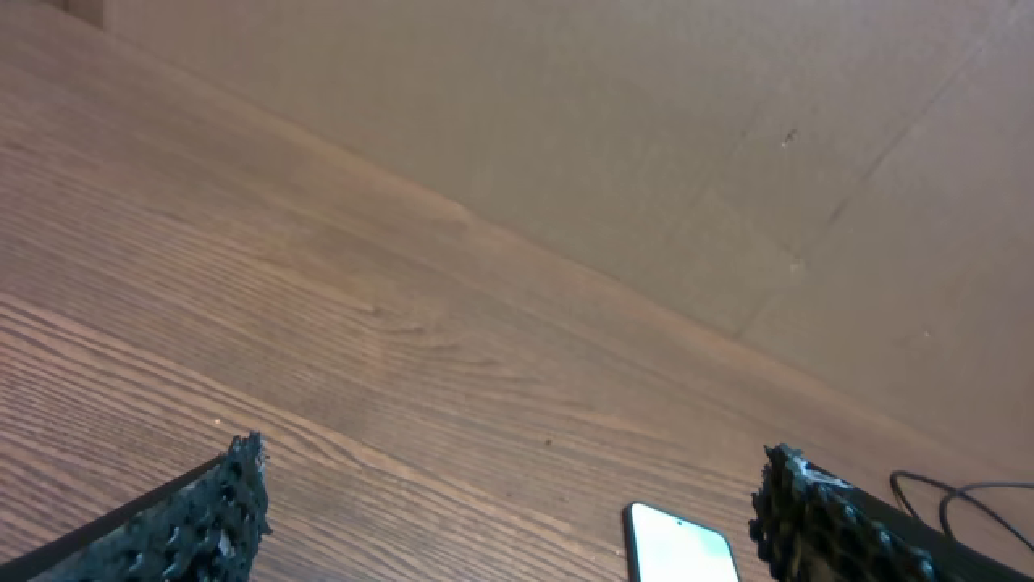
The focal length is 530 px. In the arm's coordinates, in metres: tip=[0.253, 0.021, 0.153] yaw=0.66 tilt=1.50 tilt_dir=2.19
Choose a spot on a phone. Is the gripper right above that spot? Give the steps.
Phone: at (680, 552)
Where the gripper would land: below the picture
Offset right in the picture ~ 0.190 m
Offset up in the picture ~ 0.130 m
Picture right, in the arm's axes = (cos(yaw), sin(yaw)) = (cos(0.66), sin(0.66)) = (0.790, 0.613)
Picture up, in the arm's axes = (-sin(yaw), cos(yaw)) = (-0.613, 0.790)
Move = offset right * picture right + offset up * picture up = 0.190 * (0.790, 0.613) + 0.130 * (-0.613, 0.790) = (0.070, 0.219) m
Target = tip + move = (0.253, 0.021) + (0.070, 0.219) = (0.323, 0.240) m
Length of the move = sqrt(0.070**2 + 0.219**2) = 0.230 m
Lined up (within 0.02 m)? 0.230 >= 0.02, so no
